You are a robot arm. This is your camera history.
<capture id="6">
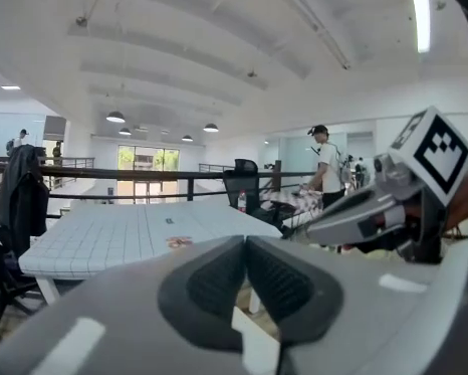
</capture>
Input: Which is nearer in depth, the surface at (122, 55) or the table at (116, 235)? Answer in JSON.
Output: {"value": "table at (116, 235)"}
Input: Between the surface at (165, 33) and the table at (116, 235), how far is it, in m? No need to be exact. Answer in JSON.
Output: {"value_m": 3.4}
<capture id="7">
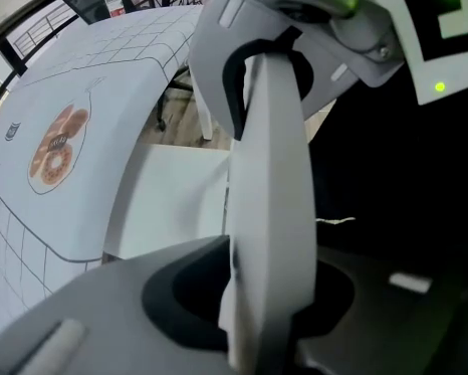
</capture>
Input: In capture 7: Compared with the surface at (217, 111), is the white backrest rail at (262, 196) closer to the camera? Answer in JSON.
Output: {"value": true}
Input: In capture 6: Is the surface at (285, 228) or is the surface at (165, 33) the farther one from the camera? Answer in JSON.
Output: {"value": "surface at (165, 33)"}
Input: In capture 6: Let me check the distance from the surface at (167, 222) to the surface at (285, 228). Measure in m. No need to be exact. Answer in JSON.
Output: {"value_m": 1.1}
